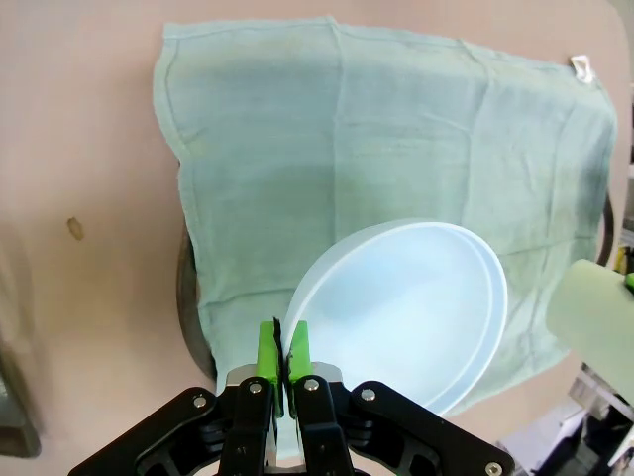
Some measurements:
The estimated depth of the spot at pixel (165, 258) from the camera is 0.222 m.
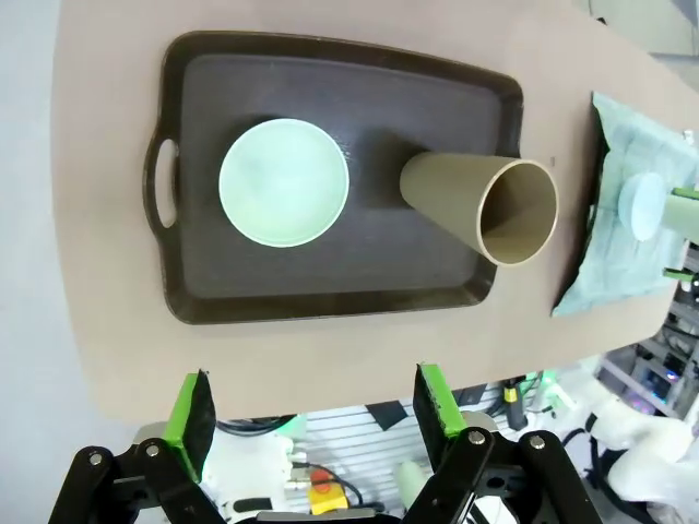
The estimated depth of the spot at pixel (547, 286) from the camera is 0.566 m.
